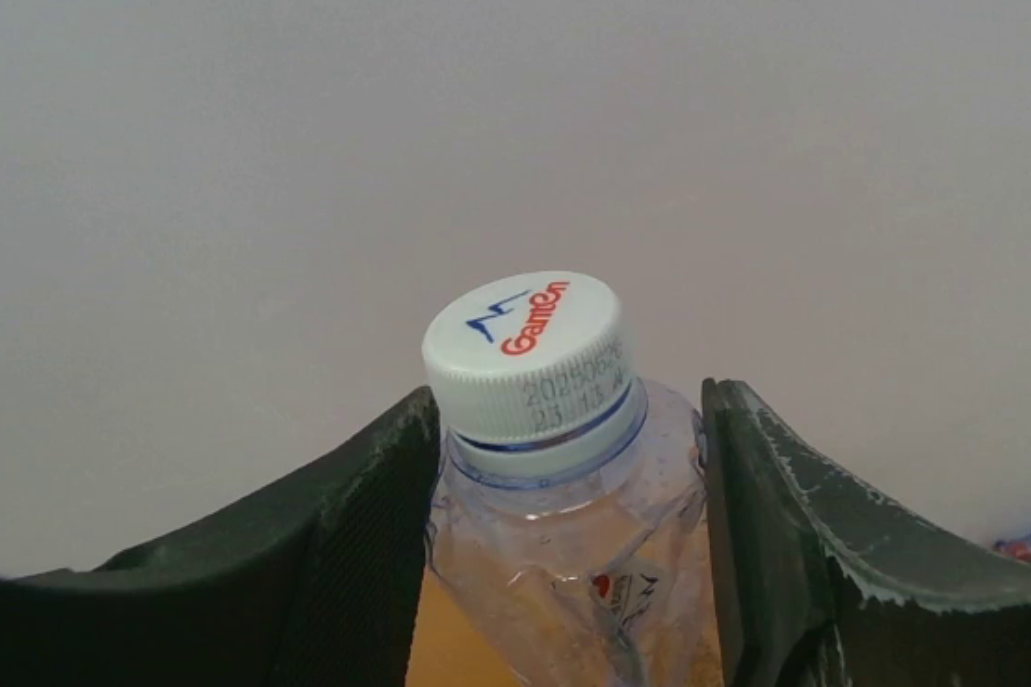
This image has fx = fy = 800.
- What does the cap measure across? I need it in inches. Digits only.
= 1.2
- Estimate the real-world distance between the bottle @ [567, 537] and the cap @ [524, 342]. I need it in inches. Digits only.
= 1.3
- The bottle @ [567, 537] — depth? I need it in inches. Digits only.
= 5.0
